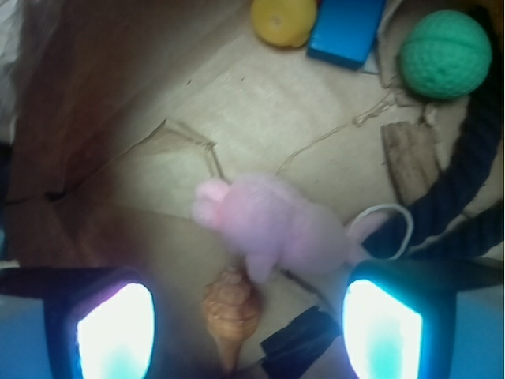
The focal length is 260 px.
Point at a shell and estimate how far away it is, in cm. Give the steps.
Pixel: (232, 313)
Edges: (207, 328), (262, 305)
Size in the image = sqrt((262 - 207)^2 + (328 - 305)^2) = 60 px
Real size ≈ 3.0 cm
Depth = focal length * real size / size in the image = 260 * 3.0 / 60 = 13.0 cm
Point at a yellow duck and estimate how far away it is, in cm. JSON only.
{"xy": [284, 19], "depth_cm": 12.6}
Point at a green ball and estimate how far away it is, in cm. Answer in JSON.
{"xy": [445, 53], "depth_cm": 10.4}
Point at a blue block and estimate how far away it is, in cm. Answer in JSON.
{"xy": [345, 29], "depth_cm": 12.4}
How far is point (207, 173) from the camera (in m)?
0.15
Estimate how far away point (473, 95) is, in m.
0.12
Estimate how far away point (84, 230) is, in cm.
15.4
